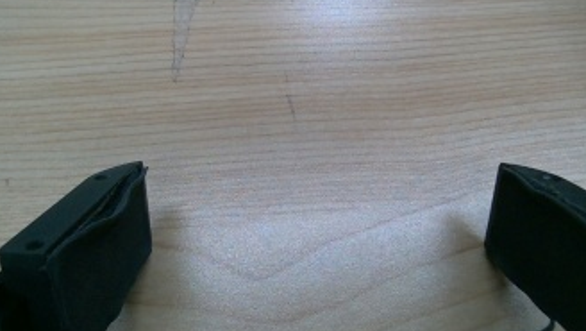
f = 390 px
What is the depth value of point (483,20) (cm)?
13.7 cm
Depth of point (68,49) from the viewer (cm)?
12.9 cm
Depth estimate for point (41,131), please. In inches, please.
4.5 in
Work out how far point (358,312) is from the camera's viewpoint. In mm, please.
93 mm
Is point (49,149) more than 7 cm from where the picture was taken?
yes
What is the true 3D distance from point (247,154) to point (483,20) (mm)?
97 mm
